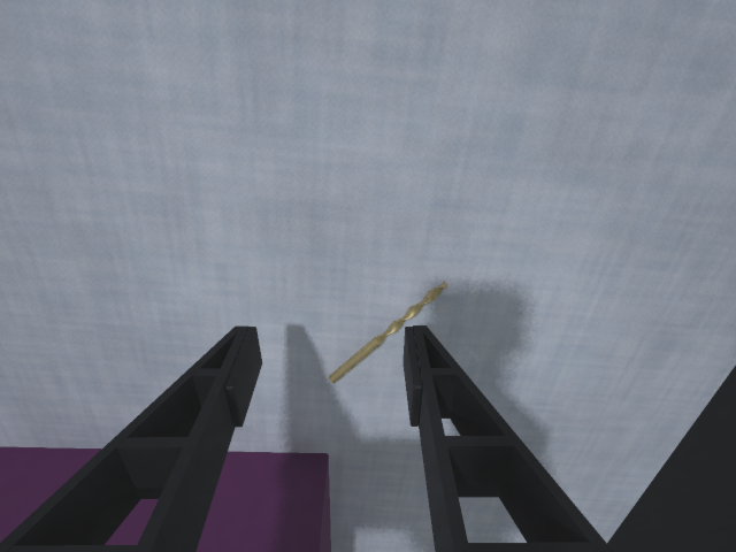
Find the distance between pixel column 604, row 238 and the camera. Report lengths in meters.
0.139 m.
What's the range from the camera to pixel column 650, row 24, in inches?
4.3 in.
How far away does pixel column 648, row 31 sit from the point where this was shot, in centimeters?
10.9 cm.
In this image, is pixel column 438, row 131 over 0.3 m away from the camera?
No.
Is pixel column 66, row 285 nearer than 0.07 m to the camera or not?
No.
